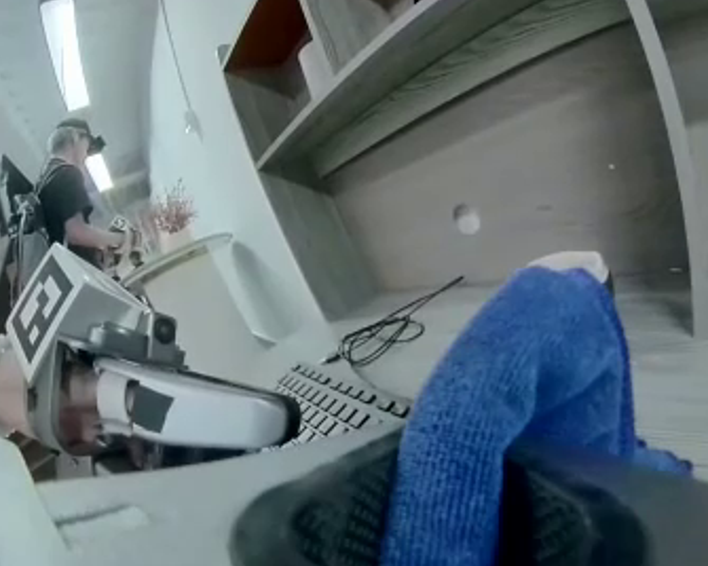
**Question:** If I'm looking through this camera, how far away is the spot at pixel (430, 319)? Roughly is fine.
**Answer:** Approx. 456 mm

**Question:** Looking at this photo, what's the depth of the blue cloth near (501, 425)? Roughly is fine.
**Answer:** Approx. 74 mm

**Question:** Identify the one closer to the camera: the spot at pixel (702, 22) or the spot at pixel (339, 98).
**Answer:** The spot at pixel (702, 22)

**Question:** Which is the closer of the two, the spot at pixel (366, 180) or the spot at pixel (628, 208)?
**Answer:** The spot at pixel (628, 208)

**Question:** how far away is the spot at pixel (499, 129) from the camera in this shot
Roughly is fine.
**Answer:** Approx. 352 mm

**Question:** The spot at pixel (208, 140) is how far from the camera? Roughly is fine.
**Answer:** Approx. 1394 mm

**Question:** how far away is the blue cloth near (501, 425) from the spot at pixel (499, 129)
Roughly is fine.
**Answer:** Approx. 393 mm

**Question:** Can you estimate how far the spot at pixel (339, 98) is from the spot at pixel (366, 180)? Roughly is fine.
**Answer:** Approx. 214 mm

